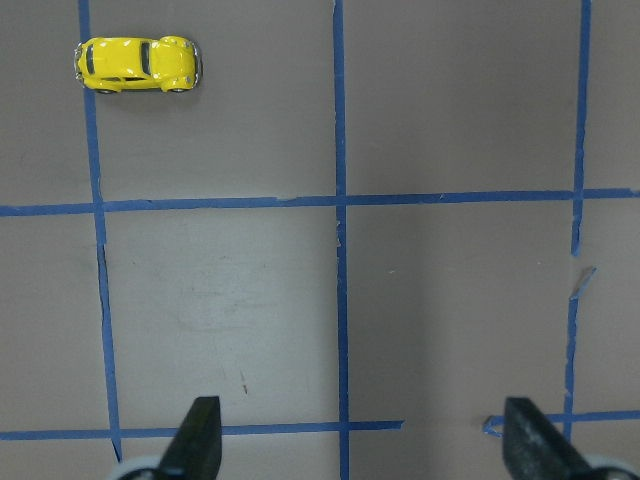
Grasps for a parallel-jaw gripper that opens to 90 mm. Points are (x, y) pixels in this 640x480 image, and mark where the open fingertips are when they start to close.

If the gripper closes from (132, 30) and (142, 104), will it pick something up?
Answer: Yes

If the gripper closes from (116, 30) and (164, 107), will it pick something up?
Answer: Yes

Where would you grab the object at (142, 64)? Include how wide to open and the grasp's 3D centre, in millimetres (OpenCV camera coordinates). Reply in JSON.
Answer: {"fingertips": [[135, 33], [141, 101]], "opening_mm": 63, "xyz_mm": [-178, -164, 440]}

